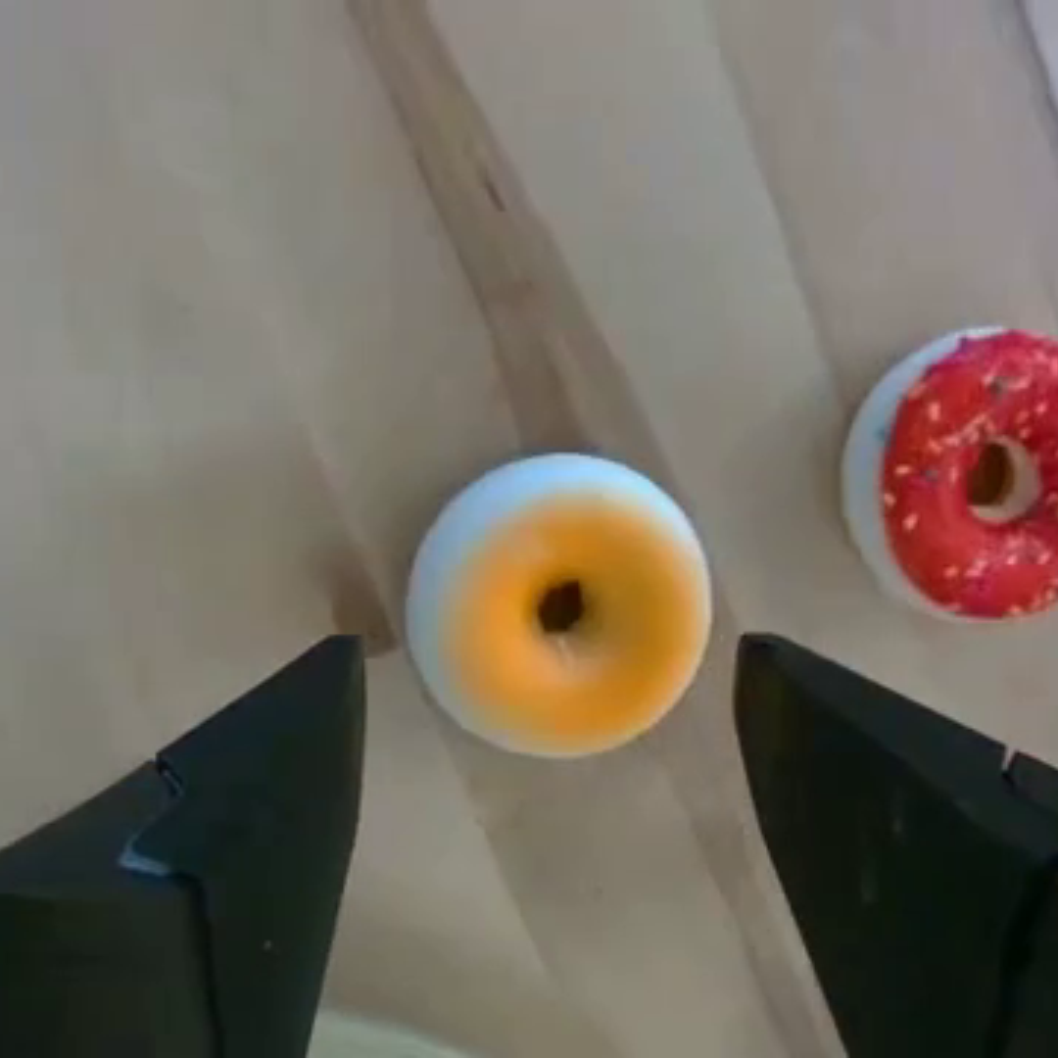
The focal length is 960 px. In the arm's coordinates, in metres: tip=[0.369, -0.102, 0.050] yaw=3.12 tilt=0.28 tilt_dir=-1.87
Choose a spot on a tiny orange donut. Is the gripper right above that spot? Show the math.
Tiny orange donut: at (556, 601)
Going straight down, the gripper lands at: (526, 620)
Offset right in the image ≈ 0.006 m
Offset up in the image ≈ 0.002 m
Image right, in the arm's axes = (cos(yaw), sin(yaw)) = (cos(3.12), sin(3.12)) = (-1.000, 0.022)
Image up, in the arm's axes = (-sin(yaw), cos(yaw)) = (-0.022, -1.000)
Move = offset right * image right + offset up * image up = 0.006 * (-1.000, 0.022) + 0.002 * (-0.022, -1.000) = (-0.006, -0.002) m
New position = tip + move = (0.369, -0.102) + (-0.006, -0.002) = (0.363, -0.104) m
Distance to move = sqrt((-0.006)^2 + (-0.002)^2) = 0.006 m
Lined up (within 0.02 m)? 0.006 < 0.02, so yes
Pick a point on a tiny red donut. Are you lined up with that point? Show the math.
Tiny red donut: at (991, 474)
Going straight down, the gripper lands at: (526, 620)
Offset right in the image ≈ 0.079 m
Offset up in the image ≈ 0.024 m
Image right, in the arm's axes = (cos(yaw), sin(yaw)) = (cos(3.12), sin(3.12)) = (-1.000, 0.022)
Image up, in the arm's axes = (-sin(yaw), cos(yaw)) = (-0.022, -1.000)
Move = offset right * image right + offset up * image up = 0.079 * (-1.000, 0.022) + 0.024 * (-0.022, -1.000) = (-0.080, -0.022) m
New position = tip + move = (0.369, -0.102) + (-0.080, -0.022) = (0.289, -0.124) m
Distance to move = sqrt((-0.080)^2 + (-0.022)^2) = 0.083 m
Lined up (within 0.02 m)? 0.083 >= 0.02, so no
